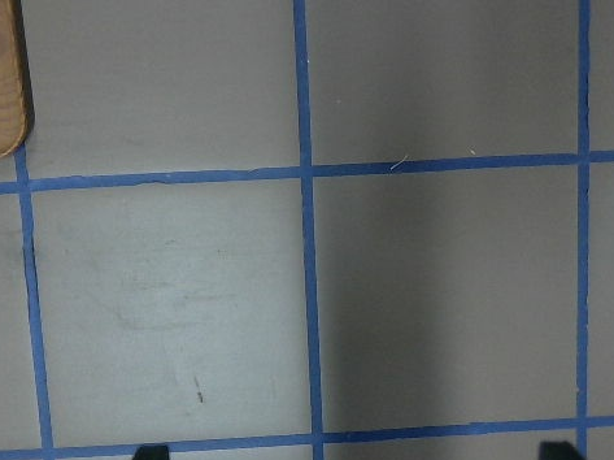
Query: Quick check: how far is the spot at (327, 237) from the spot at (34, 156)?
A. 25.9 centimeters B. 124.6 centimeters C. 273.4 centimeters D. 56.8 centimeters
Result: A
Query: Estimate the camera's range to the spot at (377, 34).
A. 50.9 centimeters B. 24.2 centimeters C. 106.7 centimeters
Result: A
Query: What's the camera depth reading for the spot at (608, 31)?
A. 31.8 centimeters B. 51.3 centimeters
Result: B
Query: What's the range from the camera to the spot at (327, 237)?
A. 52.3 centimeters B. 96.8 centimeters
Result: A
